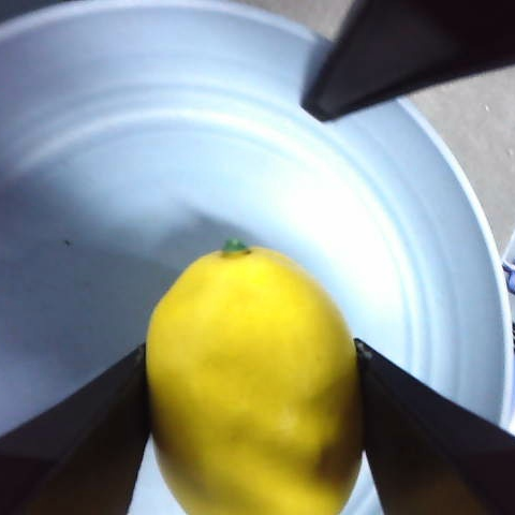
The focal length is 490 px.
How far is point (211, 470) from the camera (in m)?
0.104
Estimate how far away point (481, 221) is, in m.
0.192
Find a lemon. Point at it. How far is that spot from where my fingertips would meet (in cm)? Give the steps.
Where the fingertips would meet: at (253, 356), depth ≈ 13.3 cm
Lemon: at (253, 381), depth ≈ 10.4 cm
Forward = object depth − fingertip depth = 10.4 − 13.3 = -2.9 cm
Right of the fingertips ≈ 0.0 cm
Down from the fingertips ≈ -0.1 cm
Total distance = √(forward² + right² + down²) = √((-2.9)² + 0.0² + (-0.1)²) = 2.9 cm
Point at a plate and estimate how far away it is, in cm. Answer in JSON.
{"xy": [93, 142], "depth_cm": 19.4}
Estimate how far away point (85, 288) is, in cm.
17.4
